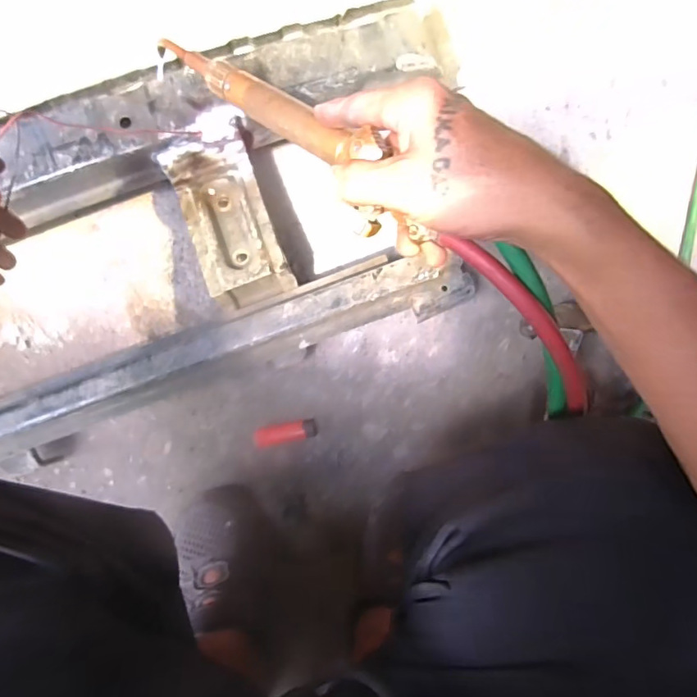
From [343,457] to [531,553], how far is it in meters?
0.383

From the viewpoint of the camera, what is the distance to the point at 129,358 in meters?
0.543

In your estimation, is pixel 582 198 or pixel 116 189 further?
pixel 116 189

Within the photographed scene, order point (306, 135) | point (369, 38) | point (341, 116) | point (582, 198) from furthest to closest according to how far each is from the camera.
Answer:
point (369, 38) > point (306, 135) > point (341, 116) > point (582, 198)

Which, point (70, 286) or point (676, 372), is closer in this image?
point (676, 372)

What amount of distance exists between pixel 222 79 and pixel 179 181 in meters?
0.214

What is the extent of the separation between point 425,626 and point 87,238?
0.601m

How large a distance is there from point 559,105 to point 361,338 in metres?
0.393

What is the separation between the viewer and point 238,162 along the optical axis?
55.4 centimetres

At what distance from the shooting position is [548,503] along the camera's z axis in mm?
262

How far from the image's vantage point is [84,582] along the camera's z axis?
30.6 cm

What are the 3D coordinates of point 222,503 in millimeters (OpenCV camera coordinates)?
(-157, 192, 593)

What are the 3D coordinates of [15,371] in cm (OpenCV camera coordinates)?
(-44.2, 3.1, 63.3)

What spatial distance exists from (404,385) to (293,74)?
1.287 ft

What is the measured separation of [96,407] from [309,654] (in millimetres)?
400

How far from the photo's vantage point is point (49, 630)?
0.929 feet

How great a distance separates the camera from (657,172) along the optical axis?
60.4 cm

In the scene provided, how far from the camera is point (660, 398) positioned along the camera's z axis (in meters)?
0.228

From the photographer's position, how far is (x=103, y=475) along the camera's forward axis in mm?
623

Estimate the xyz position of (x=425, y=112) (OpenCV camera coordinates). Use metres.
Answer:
(0.038, -0.116, 0.234)

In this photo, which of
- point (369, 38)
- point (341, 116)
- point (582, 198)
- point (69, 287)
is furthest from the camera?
point (69, 287)

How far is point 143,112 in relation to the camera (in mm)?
526
